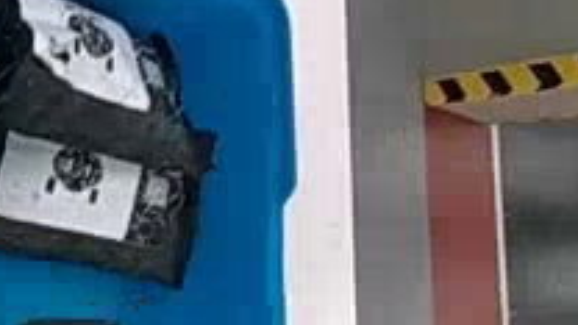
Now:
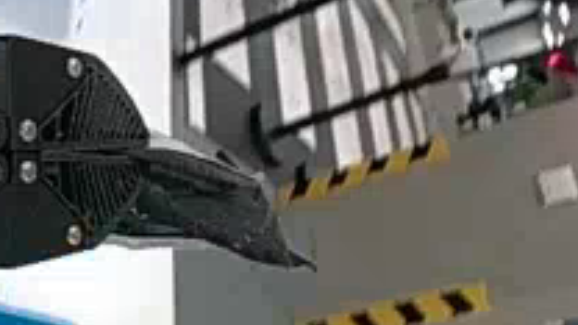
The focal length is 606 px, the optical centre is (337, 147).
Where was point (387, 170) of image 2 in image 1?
out of view
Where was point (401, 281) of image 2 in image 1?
[542, 43]
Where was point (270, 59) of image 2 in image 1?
out of view
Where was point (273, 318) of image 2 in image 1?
[405, 71]
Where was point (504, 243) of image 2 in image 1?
out of view
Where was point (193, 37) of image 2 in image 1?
out of view
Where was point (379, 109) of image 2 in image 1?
out of view
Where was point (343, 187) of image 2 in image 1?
out of view
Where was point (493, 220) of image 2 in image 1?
out of view
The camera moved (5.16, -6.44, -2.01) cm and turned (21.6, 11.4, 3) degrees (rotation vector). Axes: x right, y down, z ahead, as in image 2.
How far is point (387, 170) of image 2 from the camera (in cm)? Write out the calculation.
Same point in image 1: out of view, so can't triangulate
Depth ~ 255.5 cm
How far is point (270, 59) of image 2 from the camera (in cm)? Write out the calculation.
Same point in image 1: out of view, so can't triangulate
Depth ~ 322.5 cm
